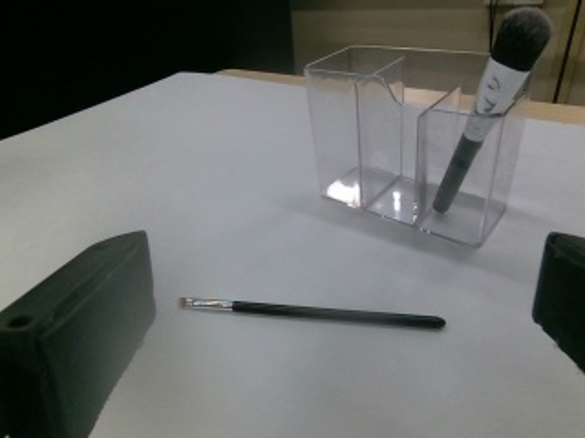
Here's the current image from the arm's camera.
Is the thin brush seen at (x=313, y=311) farther from the camera than the spot at pixel (x=46, y=148)?
nope

If I'm looking through this camera, how far away is the spot at pixel (x=11, y=236)? Roughly is fine. Use a full sentence.
The distance between the camera and the spot at pixel (x=11, y=236) comes out to 0.33 metres.

How far off is the big brush from whoever took this picture? Roughly is fine. Use a full sentence.
The image puts the big brush at a depth of 0.19 metres.

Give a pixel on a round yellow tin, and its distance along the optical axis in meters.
There isn't a round yellow tin in this view.

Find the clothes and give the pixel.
I'd need a view that shows the clothes, and this one doesn't.

Can you measure the spot at pixel (x=191, y=344) to the spot at pixel (x=359, y=365)? Roughly is fine. Use a full sentence.
The estimated distance from the spot at pixel (x=359, y=365) to the spot at pixel (x=191, y=344) is 0.09 metres.

